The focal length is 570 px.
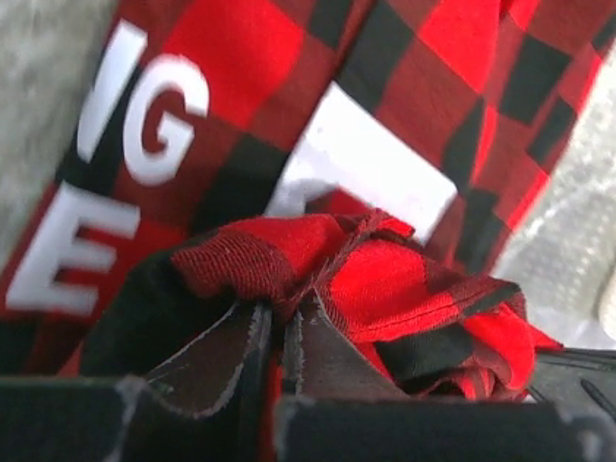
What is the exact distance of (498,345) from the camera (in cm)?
20.0

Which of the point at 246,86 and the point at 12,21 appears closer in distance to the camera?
the point at 12,21

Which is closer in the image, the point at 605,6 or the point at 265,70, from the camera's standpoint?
the point at 265,70

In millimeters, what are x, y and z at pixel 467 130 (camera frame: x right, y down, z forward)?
(67, -42, 238)

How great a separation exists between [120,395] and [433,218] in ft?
0.73

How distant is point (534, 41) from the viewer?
10.46 inches

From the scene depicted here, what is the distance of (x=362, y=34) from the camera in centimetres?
19.7

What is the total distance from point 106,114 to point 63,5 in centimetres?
3.0

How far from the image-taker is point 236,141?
18.5 cm

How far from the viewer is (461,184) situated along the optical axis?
9.85 inches

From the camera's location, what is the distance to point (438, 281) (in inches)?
7.20

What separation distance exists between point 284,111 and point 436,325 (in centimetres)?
8.4

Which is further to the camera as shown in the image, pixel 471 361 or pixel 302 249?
pixel 471 361

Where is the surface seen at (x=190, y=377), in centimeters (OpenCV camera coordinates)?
(-1.6, 2.1, 8.1)

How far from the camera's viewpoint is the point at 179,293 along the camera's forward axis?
0.14 metres

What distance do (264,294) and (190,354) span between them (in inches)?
1.35

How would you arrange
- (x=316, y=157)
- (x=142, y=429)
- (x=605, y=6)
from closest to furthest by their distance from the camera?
(x=142, y=429) → (x=316, y=157) → (x=605, y=6)

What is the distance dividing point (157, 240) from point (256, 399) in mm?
115

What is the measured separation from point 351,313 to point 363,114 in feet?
0.27

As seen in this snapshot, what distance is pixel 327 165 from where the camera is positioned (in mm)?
206

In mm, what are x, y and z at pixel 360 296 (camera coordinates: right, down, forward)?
(15, 19, 164)

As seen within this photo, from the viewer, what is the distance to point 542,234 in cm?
40.1

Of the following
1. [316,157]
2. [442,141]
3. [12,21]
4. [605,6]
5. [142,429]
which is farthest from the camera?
[605,6]
